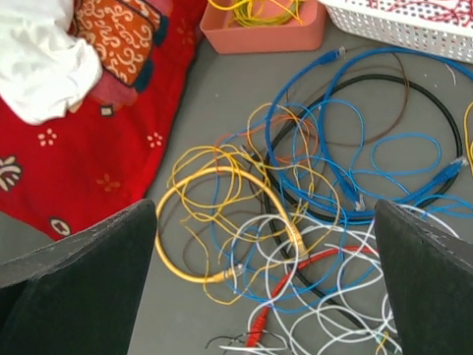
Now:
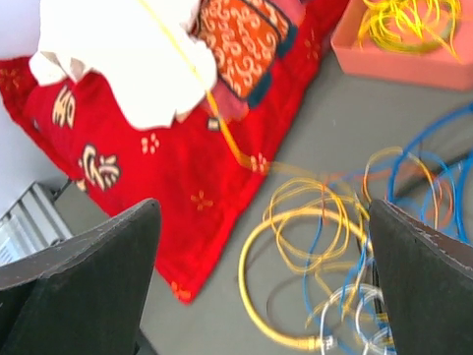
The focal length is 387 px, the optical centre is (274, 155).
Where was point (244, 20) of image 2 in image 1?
[118, 15]
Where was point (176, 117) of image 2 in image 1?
[68, 108]
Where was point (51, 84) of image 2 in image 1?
out of view
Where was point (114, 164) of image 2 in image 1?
[14, 163]
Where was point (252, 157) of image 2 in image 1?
[148, 136]
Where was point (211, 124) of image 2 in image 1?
[104, 111]
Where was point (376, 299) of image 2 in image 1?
[270, 222]
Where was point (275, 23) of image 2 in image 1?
[147, 15]
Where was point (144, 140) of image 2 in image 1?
[40, 135]
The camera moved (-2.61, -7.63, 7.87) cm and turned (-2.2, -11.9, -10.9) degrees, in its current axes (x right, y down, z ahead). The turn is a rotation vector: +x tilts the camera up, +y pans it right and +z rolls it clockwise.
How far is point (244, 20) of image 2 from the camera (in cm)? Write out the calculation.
Match in image 1: (118, 15)
Lens distortion: small
Without the rotation = (118, 15) rotated by (2.2, 11.9, 10.9) degrees = (232, -13)
Shift in y = -13 − 20 = -33 px
Pixels from centre = -13 − 155 = -168 px
Depth = (focal length × move down − pixels from centre × move ahead) ÷ shift = (387 × (-7.63) − (-168) × 7.87) ÷ (-33) = (-2952.81 − (-1322.16)) ÷ (-33) = -1630.65 ÷ (-33) = 49.4 cm
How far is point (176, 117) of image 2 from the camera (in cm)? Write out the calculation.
Match in image 1: (68, 108)
Lens distortion: small
Without the rotation = (68, 108) rotated by (2.2, 11.9, 10.9) degrees = (173, 69)
Shift in y = 69 − 117 = -48 px
Pixels from centre = 69 − 155 = -86 px
Depth = (focal length × move down − pixels from centre × move ahead) ÷ shift = (387 × (-7.63) − (-86) × 7.87) ÷ (-48) = (-2952.81 − (-676.82)) ÷ (-48) = -2275.99 ÷ (-48) = 47.4 cm
